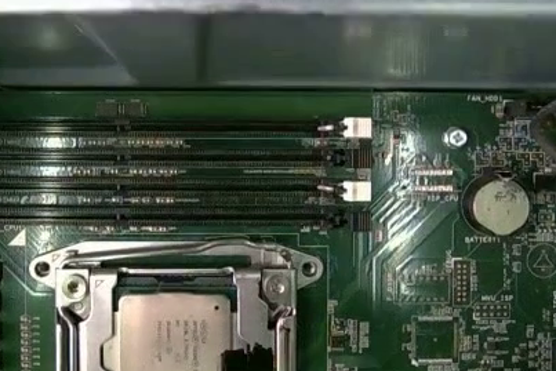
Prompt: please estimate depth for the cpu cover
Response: 18.7 cm

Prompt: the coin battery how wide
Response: 2.3 cm

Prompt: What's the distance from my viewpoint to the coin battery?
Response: 18.8 cm

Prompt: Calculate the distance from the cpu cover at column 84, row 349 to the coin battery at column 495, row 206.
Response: 15.0 cm

